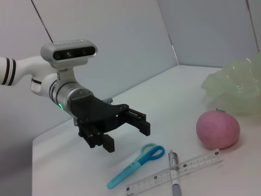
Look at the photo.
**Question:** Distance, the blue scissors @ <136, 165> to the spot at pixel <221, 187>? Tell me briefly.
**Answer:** Looks like 155 millimeters.

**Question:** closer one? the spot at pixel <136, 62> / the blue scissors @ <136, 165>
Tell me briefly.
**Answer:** The blue scissors @ <136, 165> sits closer.

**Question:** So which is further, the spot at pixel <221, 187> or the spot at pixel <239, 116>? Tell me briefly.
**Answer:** Looks like the spot at pixel <239, 116>.

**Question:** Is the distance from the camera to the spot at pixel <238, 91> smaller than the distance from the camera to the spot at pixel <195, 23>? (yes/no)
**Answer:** yes

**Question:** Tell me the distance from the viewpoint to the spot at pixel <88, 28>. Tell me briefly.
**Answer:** That's 840 millimeters.

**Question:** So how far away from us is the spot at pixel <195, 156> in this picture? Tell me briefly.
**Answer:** About 410 millimeters.

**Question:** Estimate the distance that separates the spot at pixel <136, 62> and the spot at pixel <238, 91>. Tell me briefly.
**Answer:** It comes to 456 millimeters.

